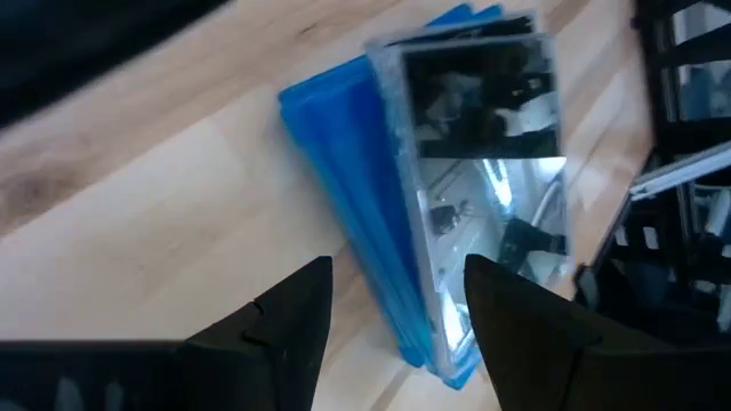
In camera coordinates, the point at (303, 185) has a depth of 7 inches.
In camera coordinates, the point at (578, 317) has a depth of 3 inches.
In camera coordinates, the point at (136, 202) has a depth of 5 inches.
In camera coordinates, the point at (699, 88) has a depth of 19 inches.
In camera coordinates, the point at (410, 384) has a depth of 9 inches.
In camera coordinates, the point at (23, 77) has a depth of 5 inches.
